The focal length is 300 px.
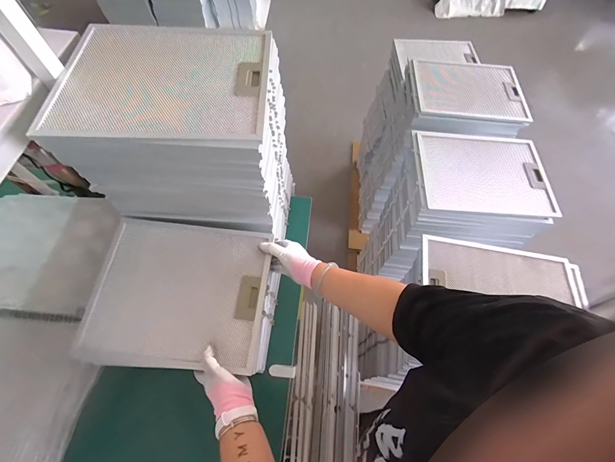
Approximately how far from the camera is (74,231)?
0.730m

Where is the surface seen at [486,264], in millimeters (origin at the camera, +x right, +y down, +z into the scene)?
(401, 76, 670)

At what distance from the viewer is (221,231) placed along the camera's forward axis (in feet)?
2.143

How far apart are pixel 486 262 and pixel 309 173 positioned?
4.397 ft

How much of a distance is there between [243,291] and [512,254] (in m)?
0.604

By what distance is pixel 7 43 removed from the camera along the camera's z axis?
440 mm

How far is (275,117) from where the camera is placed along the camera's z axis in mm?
610

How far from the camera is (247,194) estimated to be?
0.565 meters

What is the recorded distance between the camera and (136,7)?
1.938 meters

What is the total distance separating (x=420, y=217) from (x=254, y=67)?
20.57 inches

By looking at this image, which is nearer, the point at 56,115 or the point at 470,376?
the point at 470,376

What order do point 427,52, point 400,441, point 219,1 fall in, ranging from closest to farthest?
point 400,441
point 427,52
point 219,1

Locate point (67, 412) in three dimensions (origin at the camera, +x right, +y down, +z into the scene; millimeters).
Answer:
(-502, 379, 637)

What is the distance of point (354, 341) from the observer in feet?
2.939

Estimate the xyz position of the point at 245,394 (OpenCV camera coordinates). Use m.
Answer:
(-0.107, 0.281, 0.520)

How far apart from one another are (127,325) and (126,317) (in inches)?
0.65

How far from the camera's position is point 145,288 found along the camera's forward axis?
0.664 metres

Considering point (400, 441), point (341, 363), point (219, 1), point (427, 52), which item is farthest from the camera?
point (219, 1)

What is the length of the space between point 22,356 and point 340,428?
0.737 m

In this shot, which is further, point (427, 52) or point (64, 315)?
point (427, 52)

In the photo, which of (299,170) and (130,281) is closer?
(130,281)

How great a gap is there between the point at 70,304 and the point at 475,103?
1.240m

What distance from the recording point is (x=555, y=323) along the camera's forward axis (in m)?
0.243
